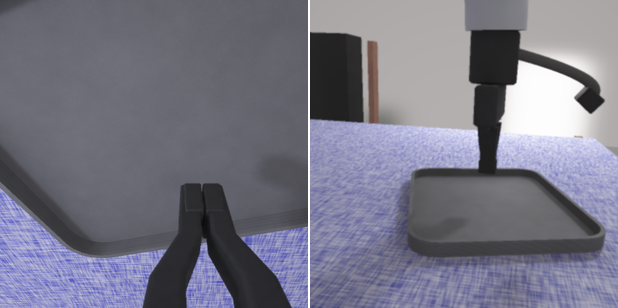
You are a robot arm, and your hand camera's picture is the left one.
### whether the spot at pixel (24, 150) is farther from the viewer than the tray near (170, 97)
yes

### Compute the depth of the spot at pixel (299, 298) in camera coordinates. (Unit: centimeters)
33.8

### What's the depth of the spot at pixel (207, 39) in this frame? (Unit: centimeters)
13.6

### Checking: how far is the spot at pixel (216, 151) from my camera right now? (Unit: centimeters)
18.5

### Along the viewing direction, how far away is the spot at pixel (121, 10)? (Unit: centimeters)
13.0

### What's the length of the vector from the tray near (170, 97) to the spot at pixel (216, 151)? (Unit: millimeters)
52

